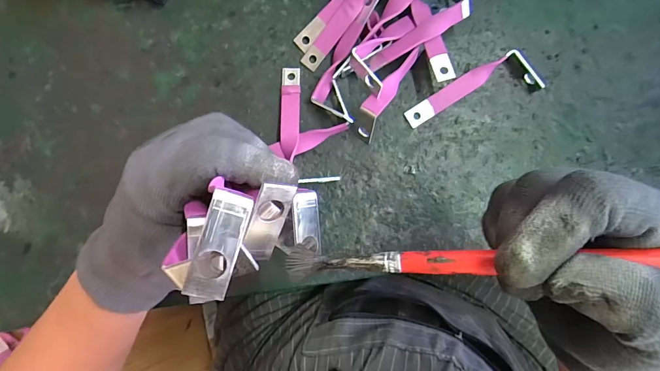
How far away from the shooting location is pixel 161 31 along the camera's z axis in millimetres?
332

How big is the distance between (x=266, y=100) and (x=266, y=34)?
0.059 meters

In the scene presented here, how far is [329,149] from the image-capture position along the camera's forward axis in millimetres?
324

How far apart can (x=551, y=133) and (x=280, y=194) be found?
10.71 inches

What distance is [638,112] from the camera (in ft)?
1.035

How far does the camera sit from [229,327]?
17.11 inches

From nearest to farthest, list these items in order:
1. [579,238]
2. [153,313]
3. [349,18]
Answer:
[579,238] < [349,18] < [153,313]

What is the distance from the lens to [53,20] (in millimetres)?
336

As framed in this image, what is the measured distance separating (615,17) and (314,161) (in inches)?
11.22

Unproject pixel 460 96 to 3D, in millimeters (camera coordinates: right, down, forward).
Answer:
(111, -76, 316)

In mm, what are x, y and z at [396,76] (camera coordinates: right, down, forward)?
(54, -87, 297)

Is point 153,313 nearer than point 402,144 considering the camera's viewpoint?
No

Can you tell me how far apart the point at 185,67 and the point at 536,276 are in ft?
1.028

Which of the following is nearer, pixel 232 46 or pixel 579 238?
pixel 579 238

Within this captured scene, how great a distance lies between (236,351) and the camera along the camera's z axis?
0.423 metres

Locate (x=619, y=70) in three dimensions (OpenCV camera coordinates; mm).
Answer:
(247, -98, 317)

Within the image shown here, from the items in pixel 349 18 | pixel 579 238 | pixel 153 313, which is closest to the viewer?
pixel 579 238

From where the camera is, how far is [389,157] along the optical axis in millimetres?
322

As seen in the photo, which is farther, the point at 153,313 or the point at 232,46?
the point at 153,313

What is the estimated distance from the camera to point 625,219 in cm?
13.3

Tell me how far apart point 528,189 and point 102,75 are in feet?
1.150

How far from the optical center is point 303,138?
314 mm

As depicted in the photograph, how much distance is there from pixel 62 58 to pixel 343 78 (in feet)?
0.833
